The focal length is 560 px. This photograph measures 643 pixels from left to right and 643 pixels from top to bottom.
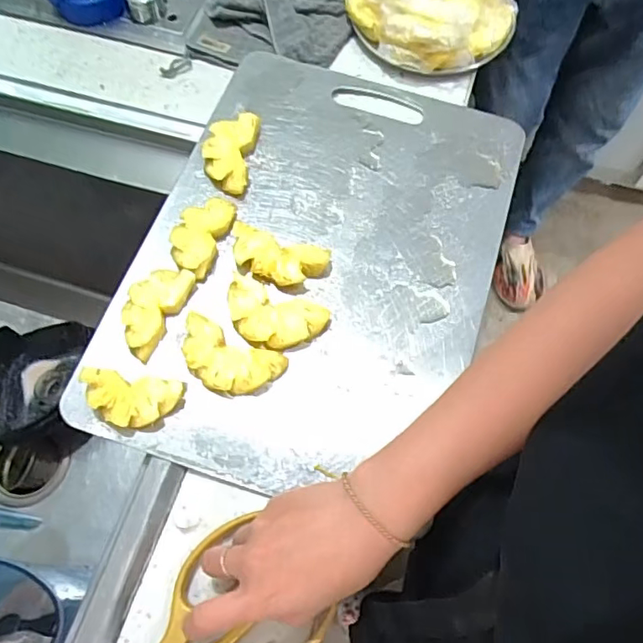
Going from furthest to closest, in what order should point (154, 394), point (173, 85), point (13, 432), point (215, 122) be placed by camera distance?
1. point (13, 432)
2. point (173, 85)
3. point (215, 122)
4. point (154, 394)

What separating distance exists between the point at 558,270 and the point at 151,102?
106.2 centimetres

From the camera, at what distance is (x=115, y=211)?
0.636 m

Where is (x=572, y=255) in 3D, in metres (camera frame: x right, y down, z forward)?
(0.594, -0.155, 1.319)

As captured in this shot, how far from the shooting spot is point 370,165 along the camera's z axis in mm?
495

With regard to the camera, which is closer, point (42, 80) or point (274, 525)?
point (274, 525)

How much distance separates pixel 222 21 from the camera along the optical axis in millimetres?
554

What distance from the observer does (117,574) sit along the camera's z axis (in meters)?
0.367

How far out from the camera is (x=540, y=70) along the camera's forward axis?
34.96 inches

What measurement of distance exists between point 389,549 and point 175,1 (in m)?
0.565

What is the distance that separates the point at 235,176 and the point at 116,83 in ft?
0.563

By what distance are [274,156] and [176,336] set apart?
181mm

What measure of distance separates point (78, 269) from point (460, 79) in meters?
0.524

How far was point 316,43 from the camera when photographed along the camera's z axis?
54.0cm

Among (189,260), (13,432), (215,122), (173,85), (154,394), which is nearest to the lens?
(154,394)

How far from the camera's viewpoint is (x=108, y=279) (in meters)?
0.763

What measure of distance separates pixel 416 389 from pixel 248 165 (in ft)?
0.779

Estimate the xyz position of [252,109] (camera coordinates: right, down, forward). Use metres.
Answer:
(-0.062, -0.191, 0.511)

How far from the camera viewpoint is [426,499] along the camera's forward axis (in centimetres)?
29.3

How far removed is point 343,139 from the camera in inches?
19.83

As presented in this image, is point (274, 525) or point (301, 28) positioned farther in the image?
point (301, 28)

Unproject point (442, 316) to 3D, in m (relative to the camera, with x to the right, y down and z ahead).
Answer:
(0.096, -0.004, 0.443)
